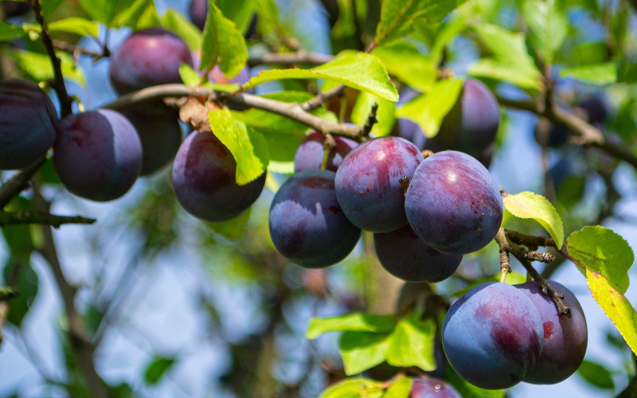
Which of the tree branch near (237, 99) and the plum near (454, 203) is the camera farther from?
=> The tree branch.
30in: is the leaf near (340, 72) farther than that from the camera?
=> No.
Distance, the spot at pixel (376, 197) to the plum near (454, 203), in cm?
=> 3.3cm.
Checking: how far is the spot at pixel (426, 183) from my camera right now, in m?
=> 0.316m.
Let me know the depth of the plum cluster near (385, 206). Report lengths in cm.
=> 33.2cm.
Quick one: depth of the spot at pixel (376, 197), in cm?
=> 32.9cm.
